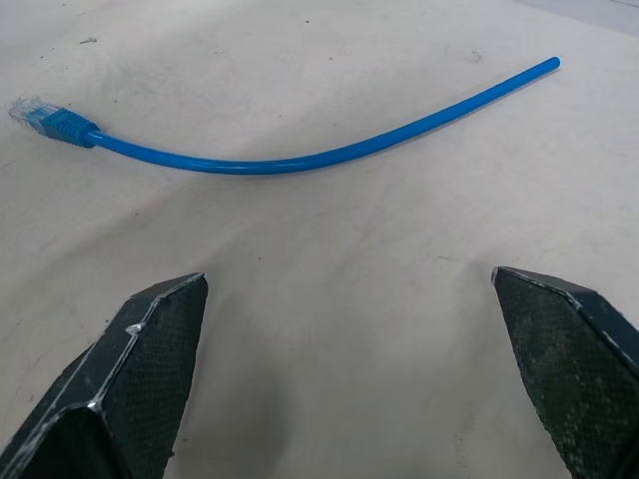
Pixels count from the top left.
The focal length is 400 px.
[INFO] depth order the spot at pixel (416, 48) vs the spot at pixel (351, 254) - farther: The spot at pixel (416, 48)
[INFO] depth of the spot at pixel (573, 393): 0.070 meters
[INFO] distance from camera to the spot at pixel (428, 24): 0.194 meters
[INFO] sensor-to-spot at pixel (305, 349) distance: 0.099 meters
